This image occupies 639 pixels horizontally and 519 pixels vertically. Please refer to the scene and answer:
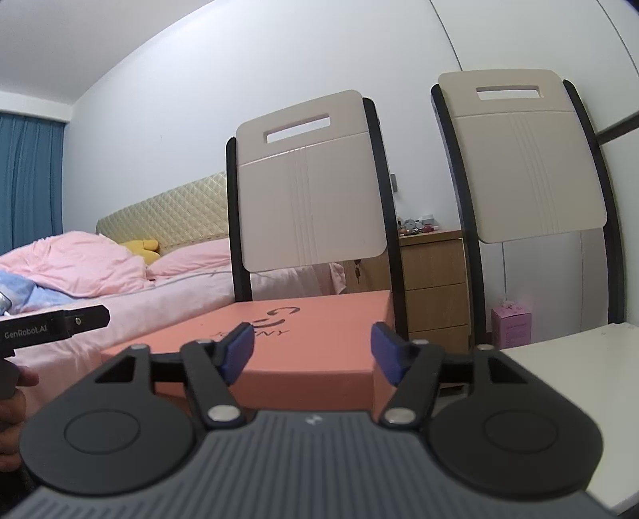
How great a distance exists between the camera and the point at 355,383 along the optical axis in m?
0.188

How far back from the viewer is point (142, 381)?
0.210ft

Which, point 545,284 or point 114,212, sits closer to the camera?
point 545,284

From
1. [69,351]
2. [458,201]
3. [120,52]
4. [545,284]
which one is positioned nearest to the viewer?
[69,351]

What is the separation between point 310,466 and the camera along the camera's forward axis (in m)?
0.042

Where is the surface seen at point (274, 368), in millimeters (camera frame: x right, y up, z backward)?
(-29, -82, -212)

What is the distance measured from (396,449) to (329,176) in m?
0.535

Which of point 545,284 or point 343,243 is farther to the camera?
point 545,284

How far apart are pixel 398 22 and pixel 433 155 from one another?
83.4cm

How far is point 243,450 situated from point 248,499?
12 mm

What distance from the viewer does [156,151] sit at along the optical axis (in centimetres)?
175.9

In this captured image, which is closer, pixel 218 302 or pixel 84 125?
pixel 218 302

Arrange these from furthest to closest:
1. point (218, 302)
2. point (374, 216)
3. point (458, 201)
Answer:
point (218, 302), point (374, 216), point (458, 201)

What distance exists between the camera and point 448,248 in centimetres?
88.4

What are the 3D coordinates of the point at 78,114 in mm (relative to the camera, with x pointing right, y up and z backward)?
(-2640, 1622, -2239)

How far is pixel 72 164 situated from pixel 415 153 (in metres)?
3.183

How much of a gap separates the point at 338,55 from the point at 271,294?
1.360 m

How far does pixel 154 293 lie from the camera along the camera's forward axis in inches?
20.06

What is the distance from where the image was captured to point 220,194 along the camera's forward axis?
148.6 cm

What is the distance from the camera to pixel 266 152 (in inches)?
23.50

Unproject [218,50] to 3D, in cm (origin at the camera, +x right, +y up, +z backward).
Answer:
(-64.8, 141.9, -158.4)

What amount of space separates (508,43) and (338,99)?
1.381m

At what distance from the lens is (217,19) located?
1.590 metres
